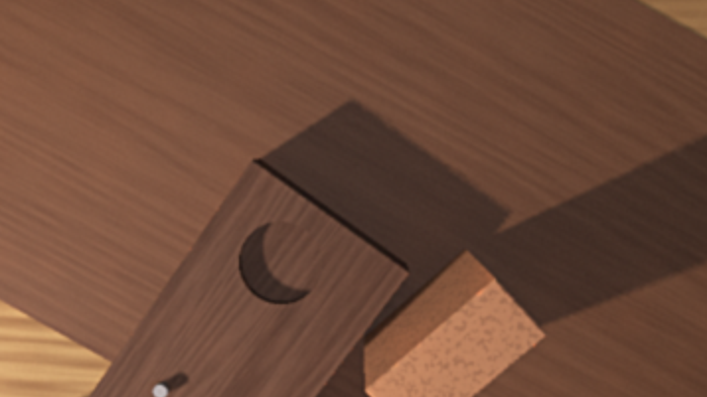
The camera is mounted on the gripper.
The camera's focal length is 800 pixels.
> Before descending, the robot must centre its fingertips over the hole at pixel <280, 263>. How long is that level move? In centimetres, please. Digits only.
3.7
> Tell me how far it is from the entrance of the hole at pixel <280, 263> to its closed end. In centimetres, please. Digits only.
0.7
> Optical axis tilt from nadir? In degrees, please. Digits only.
4
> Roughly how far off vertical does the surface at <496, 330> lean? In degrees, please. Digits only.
90
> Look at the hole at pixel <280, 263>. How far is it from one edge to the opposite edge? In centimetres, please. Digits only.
3.7
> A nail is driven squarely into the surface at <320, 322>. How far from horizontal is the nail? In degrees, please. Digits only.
90
